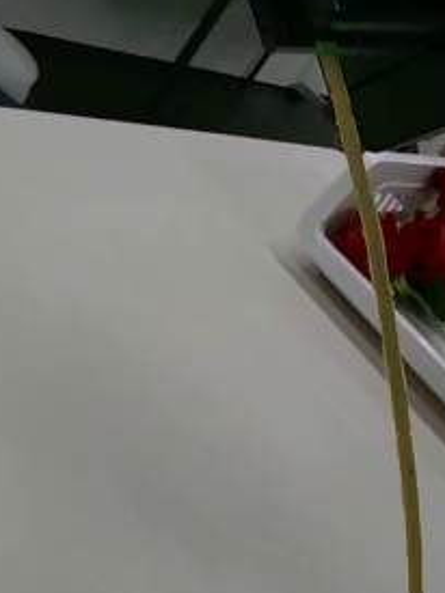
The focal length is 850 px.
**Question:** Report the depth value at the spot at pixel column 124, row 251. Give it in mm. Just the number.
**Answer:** 634

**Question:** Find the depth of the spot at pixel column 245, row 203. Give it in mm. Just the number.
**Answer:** 835

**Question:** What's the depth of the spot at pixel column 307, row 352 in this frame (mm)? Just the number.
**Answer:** 687

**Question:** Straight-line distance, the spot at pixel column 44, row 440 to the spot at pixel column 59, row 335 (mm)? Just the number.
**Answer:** 90

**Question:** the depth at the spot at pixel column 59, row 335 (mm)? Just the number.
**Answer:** 516

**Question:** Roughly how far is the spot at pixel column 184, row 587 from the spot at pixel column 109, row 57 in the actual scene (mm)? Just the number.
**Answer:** 2849

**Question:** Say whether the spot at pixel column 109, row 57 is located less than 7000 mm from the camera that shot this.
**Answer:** Yes

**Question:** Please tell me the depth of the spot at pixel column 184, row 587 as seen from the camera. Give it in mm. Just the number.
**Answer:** 425

